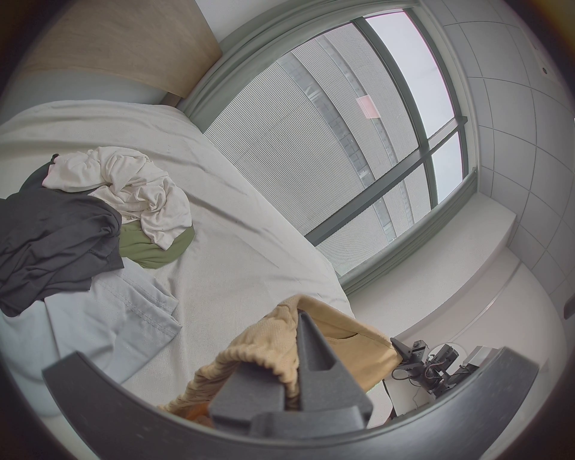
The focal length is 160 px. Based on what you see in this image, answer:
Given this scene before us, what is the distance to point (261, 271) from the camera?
511mm

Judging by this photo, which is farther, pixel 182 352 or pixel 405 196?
pixel 405 196

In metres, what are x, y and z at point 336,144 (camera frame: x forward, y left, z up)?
(1.157, -0.415, 0.715)

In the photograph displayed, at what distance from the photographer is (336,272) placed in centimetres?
183.2

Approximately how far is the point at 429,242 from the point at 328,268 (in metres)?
1.550

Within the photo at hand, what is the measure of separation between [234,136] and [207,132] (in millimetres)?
207

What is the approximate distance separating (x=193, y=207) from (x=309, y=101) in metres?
1.136

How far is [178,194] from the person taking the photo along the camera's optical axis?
12.53 inches

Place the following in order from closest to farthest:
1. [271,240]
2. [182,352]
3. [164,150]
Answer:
[182,352] → [164,150] → [271,240]

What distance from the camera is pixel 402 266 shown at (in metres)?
1.735

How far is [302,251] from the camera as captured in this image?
107.5cm

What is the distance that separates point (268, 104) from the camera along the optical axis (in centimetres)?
92.4

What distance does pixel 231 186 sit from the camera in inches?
28.97

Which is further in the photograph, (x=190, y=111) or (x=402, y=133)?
(x=402, y=133)

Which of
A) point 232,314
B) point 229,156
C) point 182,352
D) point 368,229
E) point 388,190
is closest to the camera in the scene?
point 182,352

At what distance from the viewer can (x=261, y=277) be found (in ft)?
1.613

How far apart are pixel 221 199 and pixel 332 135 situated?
105.0 centimetres

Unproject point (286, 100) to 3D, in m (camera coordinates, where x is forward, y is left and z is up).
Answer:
(0.925, 0.000, 0.942)

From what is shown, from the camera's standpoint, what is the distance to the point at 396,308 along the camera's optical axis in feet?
4.962

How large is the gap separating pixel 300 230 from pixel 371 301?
4.422ft

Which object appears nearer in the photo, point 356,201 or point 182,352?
point 182,352

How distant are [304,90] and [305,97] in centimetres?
5.2

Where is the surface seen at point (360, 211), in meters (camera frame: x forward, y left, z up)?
(1.410, -0.714, 0.183)
